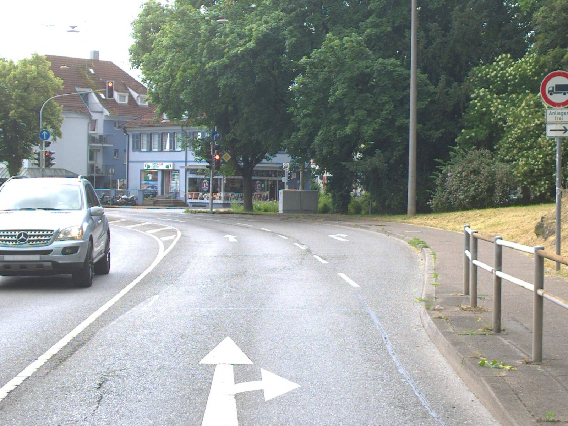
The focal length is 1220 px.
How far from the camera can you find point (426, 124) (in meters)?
49.4

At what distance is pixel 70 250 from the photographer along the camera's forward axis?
62.4ft

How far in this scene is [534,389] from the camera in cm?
862

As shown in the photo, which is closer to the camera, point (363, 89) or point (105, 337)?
point (105, 337)

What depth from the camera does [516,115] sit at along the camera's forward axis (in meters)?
50.1

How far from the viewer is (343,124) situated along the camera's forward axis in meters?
51.4

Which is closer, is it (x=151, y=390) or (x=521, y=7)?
(x=151, y=390)

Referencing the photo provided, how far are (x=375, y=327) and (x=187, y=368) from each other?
3762 mm

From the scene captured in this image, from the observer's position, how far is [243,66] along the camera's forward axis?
192 feet

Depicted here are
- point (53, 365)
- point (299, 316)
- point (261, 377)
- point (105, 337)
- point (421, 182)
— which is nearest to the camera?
point (261, 377)

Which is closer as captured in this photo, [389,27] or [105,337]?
[105,337]

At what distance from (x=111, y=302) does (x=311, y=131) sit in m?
37.8

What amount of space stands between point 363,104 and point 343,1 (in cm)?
653

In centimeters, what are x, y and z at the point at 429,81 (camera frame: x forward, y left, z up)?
(5107, -608, 548)

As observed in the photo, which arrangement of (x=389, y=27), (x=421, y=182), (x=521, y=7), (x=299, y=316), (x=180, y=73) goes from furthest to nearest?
1. (x=521, y=7)
2. (x=180, y=73)
3. (x=389, y=27)
4. (x=421, y=182)
5. (x=299, y=316)

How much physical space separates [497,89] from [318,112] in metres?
8.62

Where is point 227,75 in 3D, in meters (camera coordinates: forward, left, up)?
(58.75, 2.75, 6.58)

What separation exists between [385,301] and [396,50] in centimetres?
3758

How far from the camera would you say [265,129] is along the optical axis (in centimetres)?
6061

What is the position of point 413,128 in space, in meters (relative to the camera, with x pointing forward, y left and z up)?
(51.48, -5.45, 3.55)

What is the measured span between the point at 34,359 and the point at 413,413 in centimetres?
404

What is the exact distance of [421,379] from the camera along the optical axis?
32.5 ft

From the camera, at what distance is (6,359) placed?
10.8 meters
